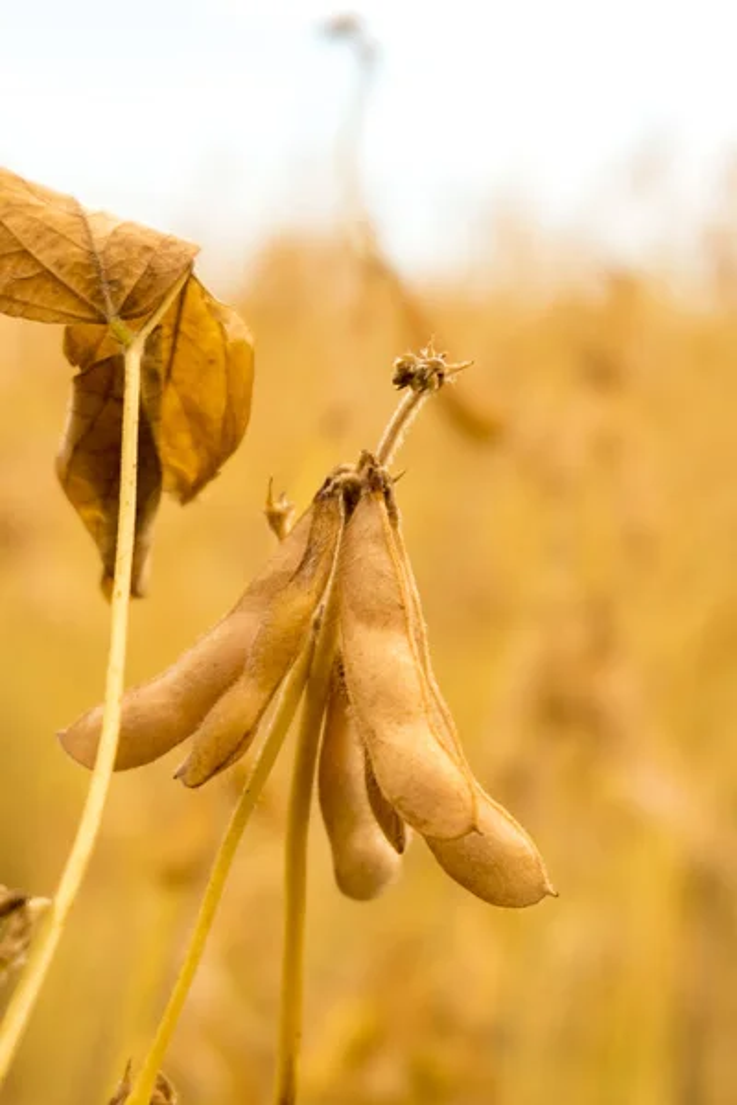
Operator: I'd like to know the distance between the soybean pod at (395, 676) and the curled leaf at (168, 417). Roughly is fine.
Robot: Roughly 6 centimetres
Operator: From the camera's point of view, is the curled leaf at (168, 417) or the thin stem at (400, 426) farther away?
Robot: The curled leaf
Operator: Compute the depth of the soybean pod at (395, 676) in camera coordinates. Roughly is fine.
Robot: Roughly 24 centimetres
Operator: Let me know whether pixel (470, 849) is farther from the camera than 50 centimetres.
Robot: No
Operator: I'm trying to figure out how much farther back pixel (161, 465) is than pixel (404, 763). Any idea? Roughly is fine.
Robot: Roughly 5 centimetres
